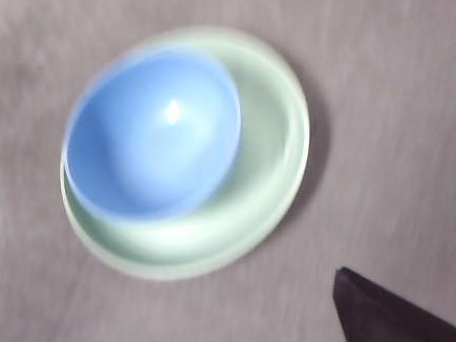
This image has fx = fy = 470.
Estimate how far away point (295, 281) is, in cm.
31.3
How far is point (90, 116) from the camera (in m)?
0.378
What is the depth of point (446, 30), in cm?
33.3
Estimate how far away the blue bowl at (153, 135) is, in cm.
35.8
